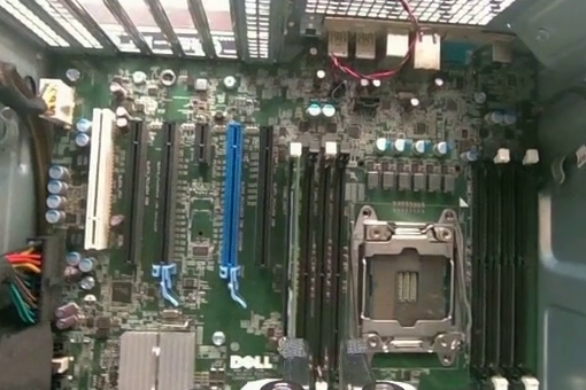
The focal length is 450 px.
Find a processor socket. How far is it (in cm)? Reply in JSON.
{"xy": [408, 265], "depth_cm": 29.9}
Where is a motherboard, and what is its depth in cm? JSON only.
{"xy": [245, 209], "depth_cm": 29.6}
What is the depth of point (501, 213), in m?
0.31
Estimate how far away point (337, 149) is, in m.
0.29
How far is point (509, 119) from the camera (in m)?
0.31
